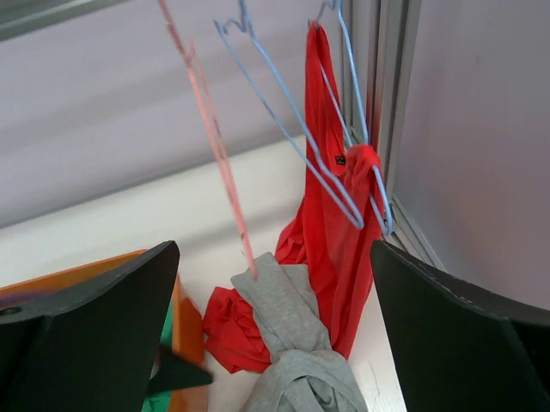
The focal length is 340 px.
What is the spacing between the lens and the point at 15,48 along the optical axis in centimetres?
58.7

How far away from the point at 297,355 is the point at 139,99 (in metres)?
0.60

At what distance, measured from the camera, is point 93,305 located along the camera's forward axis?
8.3 cm

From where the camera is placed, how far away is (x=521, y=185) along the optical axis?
0.37m

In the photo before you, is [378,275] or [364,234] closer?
[378,275]

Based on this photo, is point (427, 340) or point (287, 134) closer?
point (427, 340)

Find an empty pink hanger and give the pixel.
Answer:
[216,146]

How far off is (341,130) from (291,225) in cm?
23.9

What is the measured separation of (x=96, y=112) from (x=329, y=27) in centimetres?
52.5

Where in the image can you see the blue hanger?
[357, 221]

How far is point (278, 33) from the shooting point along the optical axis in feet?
2.22

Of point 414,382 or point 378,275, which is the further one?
point 378,275

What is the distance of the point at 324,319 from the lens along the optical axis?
526 millimetres

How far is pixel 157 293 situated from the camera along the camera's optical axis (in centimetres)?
12.6

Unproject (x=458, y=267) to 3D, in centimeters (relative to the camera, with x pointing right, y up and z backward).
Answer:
(30.5, -9.5, -55.6)

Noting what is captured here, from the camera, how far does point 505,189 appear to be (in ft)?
1.30

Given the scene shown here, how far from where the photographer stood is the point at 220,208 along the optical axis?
75.3cm

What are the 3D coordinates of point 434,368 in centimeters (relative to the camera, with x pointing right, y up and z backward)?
(4.4, -4.4, -9.2)

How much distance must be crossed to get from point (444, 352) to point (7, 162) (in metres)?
0.93
